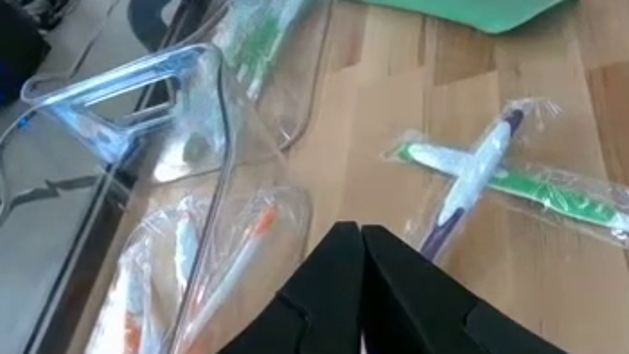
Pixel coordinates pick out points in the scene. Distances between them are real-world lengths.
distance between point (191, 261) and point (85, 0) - 371.3cm
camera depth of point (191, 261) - 34.1cm
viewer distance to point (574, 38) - 31.6cm
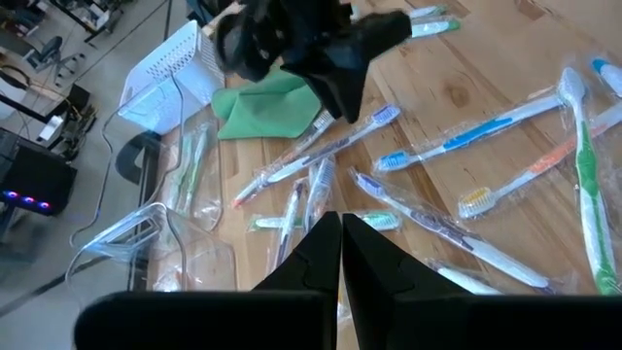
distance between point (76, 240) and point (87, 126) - 164.8cm
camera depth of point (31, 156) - 284.8cm
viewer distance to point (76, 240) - 247.4cm
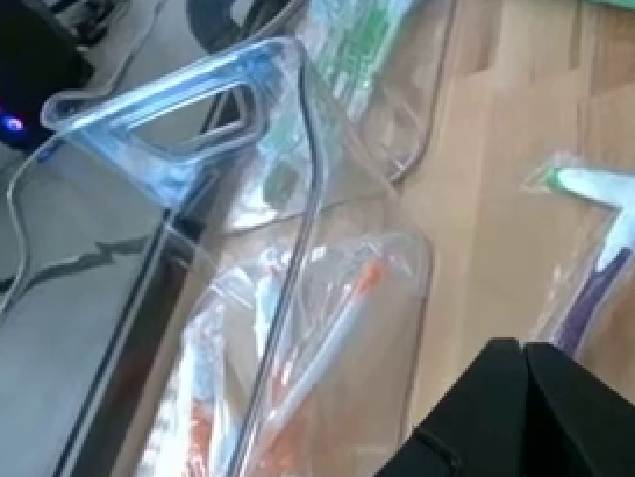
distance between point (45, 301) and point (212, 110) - 231.1cm
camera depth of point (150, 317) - 41.1cm
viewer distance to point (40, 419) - 210.9cm
